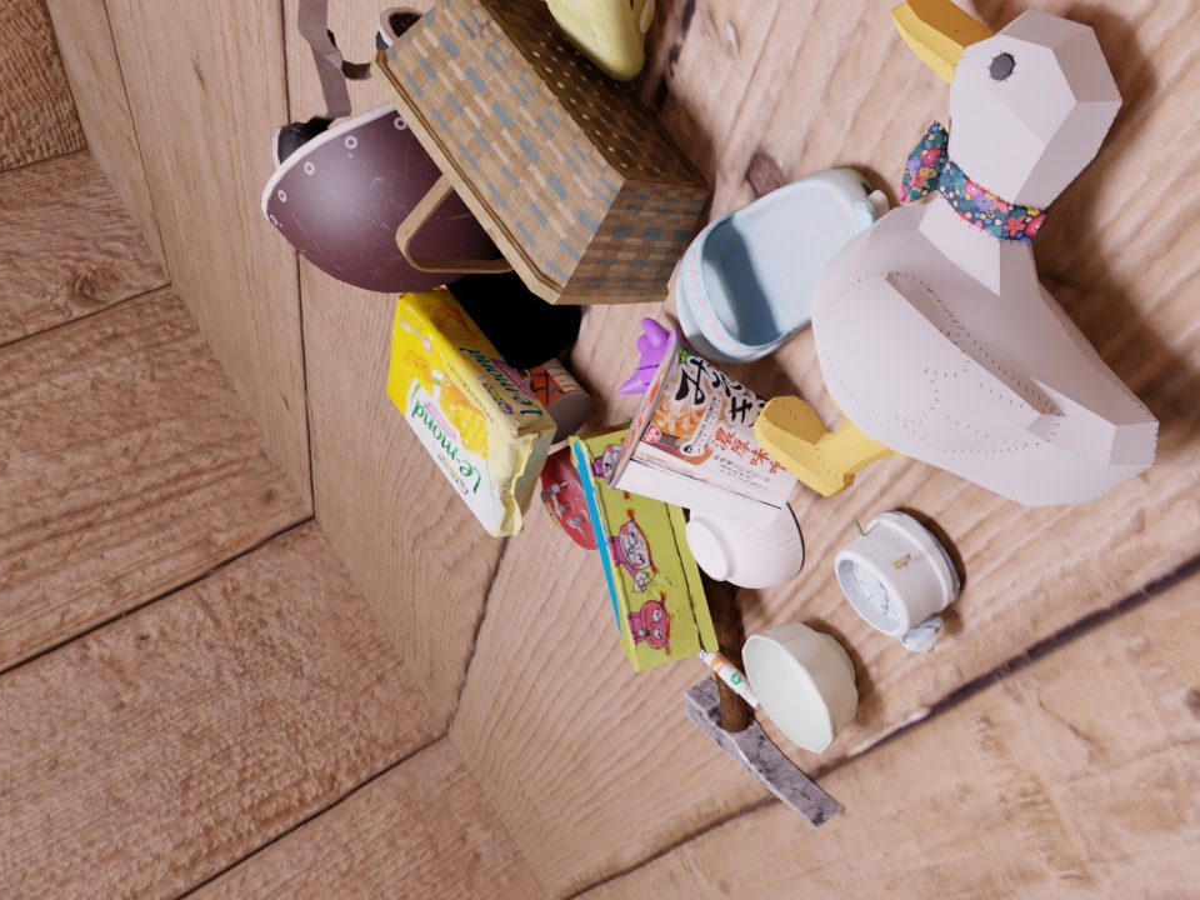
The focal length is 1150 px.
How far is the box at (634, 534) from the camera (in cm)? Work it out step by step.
Edges: (613, 427), (674, 661)
True size parallel to the image plane ≈ 22.5 cm
Size in pixels = √((674 - 613)² + (661 - 427)²) = 242 px
Distance from the camera = focal length · true size / size in pixels = 1150 · 22.5 / 242 = 106.9 cm
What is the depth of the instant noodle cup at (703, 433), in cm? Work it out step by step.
Edges: (637, 411), (797, 483)
True size parallel to the image plane ≈ 13.3 cm
Size in pixels = √((797 - 637)² + (483 - 411)²) = 175 px
Distance from the camera = focal length · true size / size in pixels = 1150 · 13.3 / 175 = 87.4 cm
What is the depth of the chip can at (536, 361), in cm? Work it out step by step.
Edges: (468, 275), (576, 432)
True size parallel to the image plane ≈ 20.2 cm
Size in pixels = √((576 - 468)² + (432 - 275)²) = 191 px
Distance from the camera = focal length · true size / size in pixels = 1150 · 20.2 / 191 = 121.6 cm
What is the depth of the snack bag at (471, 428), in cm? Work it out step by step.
Edges: (395, 309), (534, 493)
True size parallel to the image plane ≈ 23.2 cm
Size in pixels = √((534 - 395)² + (493 - 309)²) = 231 px
Distance from the camera = focal length · true size / size in pixels = 1150 · 23.2 / 231 = 115.5 cm
